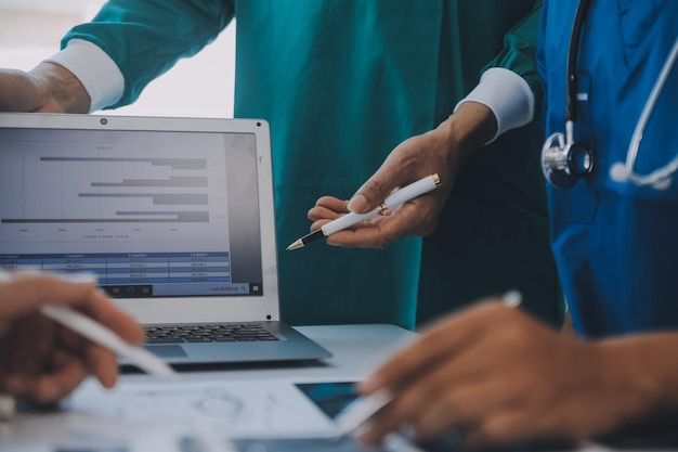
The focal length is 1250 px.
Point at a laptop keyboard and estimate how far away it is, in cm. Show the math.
Pixel: (207, 333)
Edges: (146, 334), (274, 335)
Apparent size = sqrt((274 - 146)^2 + (335 - 334)^2) = 128 px
Physical size: about 11.0 cm
Depth = focal length * physical size / apparent size = 1250 * 11.0 / 128 = 107.4 cm
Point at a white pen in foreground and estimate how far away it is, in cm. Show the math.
Pixel: (382, 207)
Edges: (287, 248), (439, 179)
Apparent size = sqrt((439 - 287)^2 + (248 - 179)^2) = 167 px
Physical size: about 15.3 cm
Depth = focal length * physical size / apparent size = 1250 * 15.3 / 167 = 114.5 cm
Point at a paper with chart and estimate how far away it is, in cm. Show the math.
Pixel: (209, 408)
Edges: (73, 397), (335, 425)
Apparent size = sqrt((335 - 73)^2 + (425 - 397)^2) = 263 px
Physical size: about 17.9 cm
Depth = focal length * physical size / apparent size = 1250 * 17.9 / 263 = 85.1 cm
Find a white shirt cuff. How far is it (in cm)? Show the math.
Pixel: (92, 72)
Edges: (67, 44), (118, 100)
Apparent size = sqrt((118 - 67)^2 + (100 - 44)^2) = 76 px
Physical size: about 7.5 cm
Depth = focal length * physical size / apparent size = 1250 * 7.5 / 76 = 123.4 cm
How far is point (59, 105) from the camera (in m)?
1.21
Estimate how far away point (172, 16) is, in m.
1.33
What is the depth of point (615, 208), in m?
1.06
